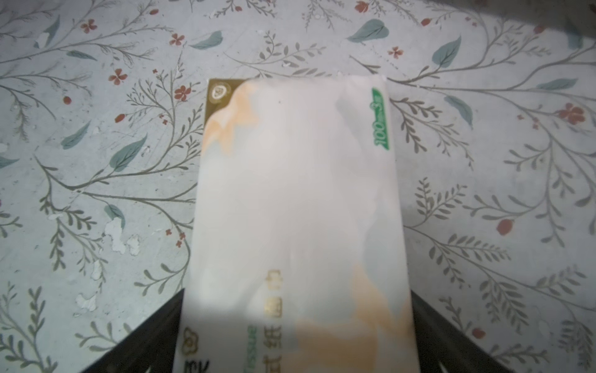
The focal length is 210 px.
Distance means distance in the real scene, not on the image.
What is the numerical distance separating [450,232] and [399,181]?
0.043 meters

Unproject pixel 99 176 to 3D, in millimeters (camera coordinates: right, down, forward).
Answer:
(-142, -4, 151)

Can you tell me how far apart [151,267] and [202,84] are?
13.0 cm

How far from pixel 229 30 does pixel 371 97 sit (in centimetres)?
15.0

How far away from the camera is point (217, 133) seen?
90mm

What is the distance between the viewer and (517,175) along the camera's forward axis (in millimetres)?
138

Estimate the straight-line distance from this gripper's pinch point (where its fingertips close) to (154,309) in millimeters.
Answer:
97

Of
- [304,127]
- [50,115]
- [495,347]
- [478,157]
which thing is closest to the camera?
[304,127]

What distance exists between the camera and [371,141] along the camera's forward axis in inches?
3.46

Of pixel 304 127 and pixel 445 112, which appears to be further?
pixel 445 112

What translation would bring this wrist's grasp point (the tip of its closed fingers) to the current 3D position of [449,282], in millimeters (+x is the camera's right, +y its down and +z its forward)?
(92, 5, 30)

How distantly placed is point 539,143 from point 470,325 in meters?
0.124

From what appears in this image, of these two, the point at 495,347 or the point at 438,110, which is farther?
the point at 438,110

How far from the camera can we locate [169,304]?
0.260 feet

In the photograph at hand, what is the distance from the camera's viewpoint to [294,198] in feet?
0.273

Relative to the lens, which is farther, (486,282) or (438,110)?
(438,110)

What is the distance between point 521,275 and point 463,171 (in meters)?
0.065

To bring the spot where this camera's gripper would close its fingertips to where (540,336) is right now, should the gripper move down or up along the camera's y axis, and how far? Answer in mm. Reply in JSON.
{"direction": "down", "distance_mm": 30}

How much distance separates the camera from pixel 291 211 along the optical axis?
82 millimetres

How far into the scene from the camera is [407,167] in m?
0.143

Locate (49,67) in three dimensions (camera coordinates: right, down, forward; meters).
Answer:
(-0.209, -0.091, 0.176)

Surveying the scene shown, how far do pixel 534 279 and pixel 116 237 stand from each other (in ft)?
0.868

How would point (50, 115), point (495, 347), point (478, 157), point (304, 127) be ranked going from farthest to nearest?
point (50, 115), point (478, 157), point (495, 347), point (304, 127)

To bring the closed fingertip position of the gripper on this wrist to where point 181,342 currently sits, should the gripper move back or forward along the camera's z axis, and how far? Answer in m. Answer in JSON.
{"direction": "back", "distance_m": 0.022}

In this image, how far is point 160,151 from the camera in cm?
15.4

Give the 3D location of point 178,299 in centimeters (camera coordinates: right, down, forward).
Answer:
(-4.6, 4.3, 8.3)

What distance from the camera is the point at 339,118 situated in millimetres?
91
